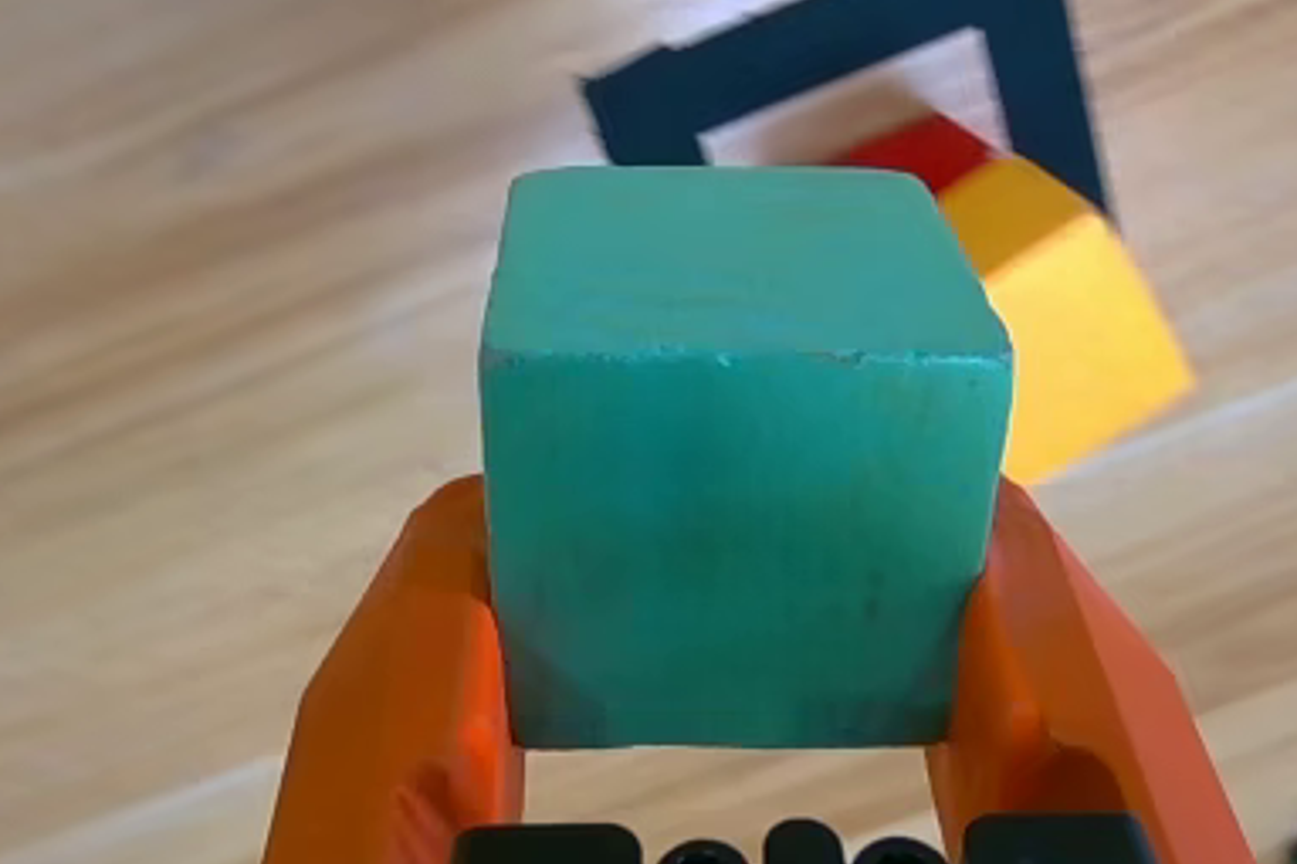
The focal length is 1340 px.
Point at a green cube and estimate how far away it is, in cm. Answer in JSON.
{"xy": [736, 448], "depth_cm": 10.2}
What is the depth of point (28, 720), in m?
0.330
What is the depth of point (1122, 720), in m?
0.095
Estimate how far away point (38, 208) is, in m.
0.277
